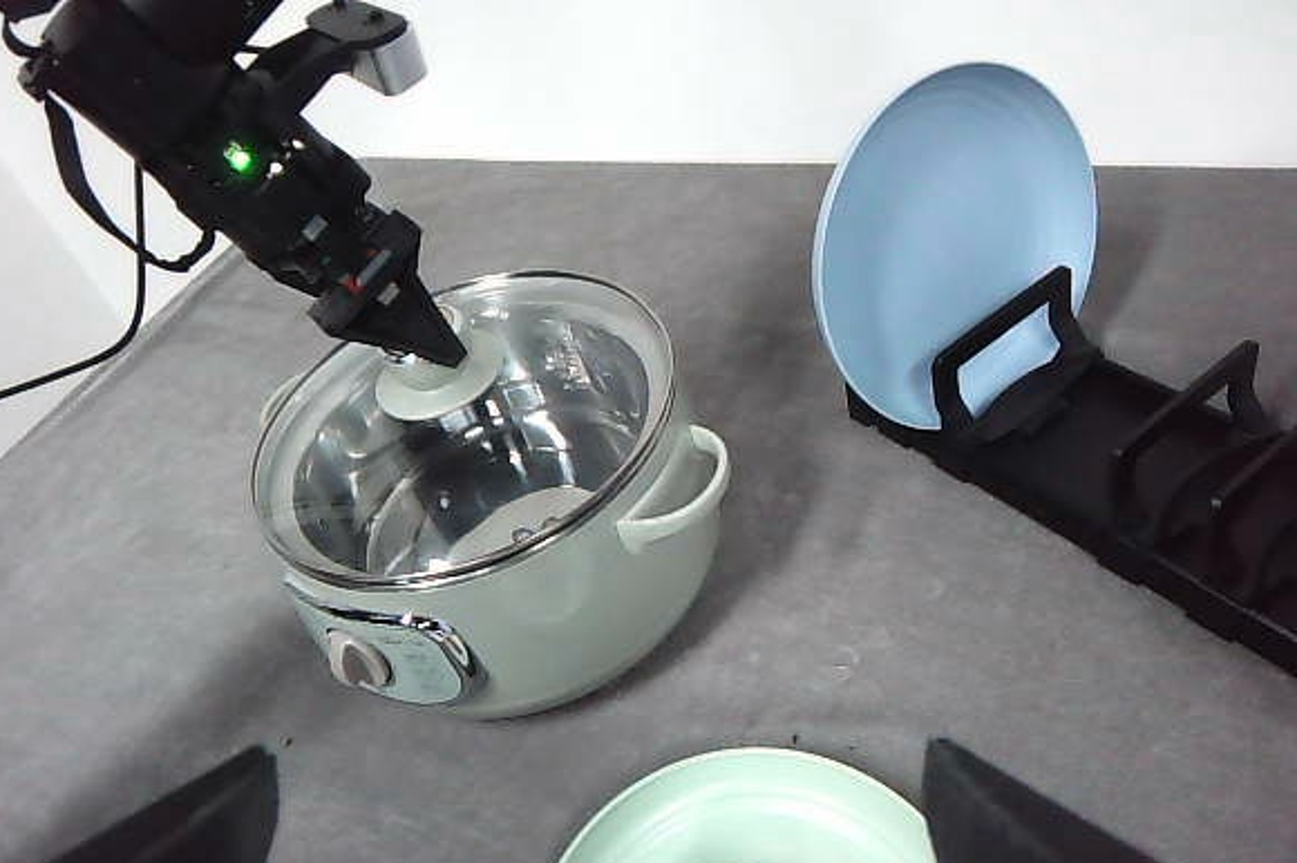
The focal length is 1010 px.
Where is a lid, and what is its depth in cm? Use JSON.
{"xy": [370, 497], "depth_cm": 61.8}
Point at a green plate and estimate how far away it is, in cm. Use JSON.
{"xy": [792, 817], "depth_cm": 48.4}
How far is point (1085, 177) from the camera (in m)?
0.593
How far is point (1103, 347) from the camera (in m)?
0.636
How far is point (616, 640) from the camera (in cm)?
52.5
